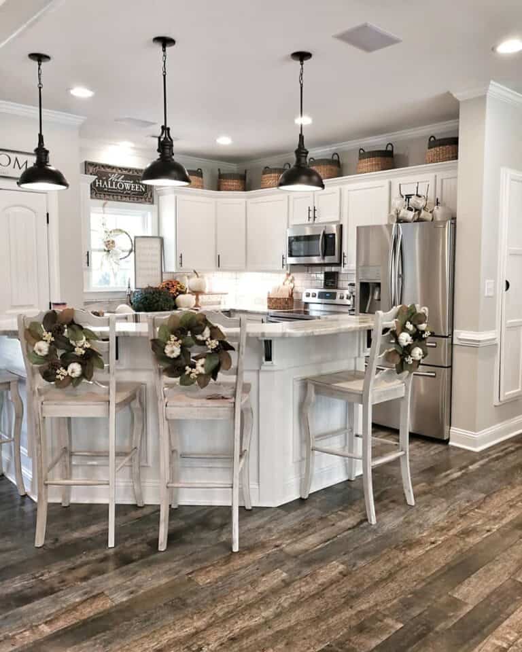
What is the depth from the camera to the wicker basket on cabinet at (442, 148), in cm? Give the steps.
Opposite edges: (426, 150), (458, 150)
True span across the line of sight ≈ 27.5 cm
Span in the image = 458 - 426 = 32 px
Focal length ≈ 570 px
Depth = focal length × true span / span in the image = 570 × 27.5 / 32 = 489.8 cm
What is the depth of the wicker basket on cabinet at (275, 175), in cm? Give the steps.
Opposite edges: (263, 168), (288, 168)
True span across the line of sight ≈ 29.2 cm
Span in the image = 288 - 263 = 25 px
Depth = focal length × true span / span in the image = 570 × 29.2 / 25 = 665.8 cm
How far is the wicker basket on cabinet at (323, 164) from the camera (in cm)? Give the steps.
Opposite edges: (309, 165), (340, 159)
True span across the line of sight ≈ 32.8 cm
Span in the image = √((340 - 309)² + (165 - 159)²) = 32 px
Depth = focal length × true span / span in the image = 570 × 32.8 / 32 = 584.2 cm
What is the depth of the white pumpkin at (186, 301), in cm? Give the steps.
Opposite edges: (175, 301), (195, 301)
True span across the line of sight ≈ 21.3 cm
Span in the image = 195 - 175 = 20 px
Depth = focal length × true span / span in the image = 570 × 21.3 / 20 = 607.0 cm
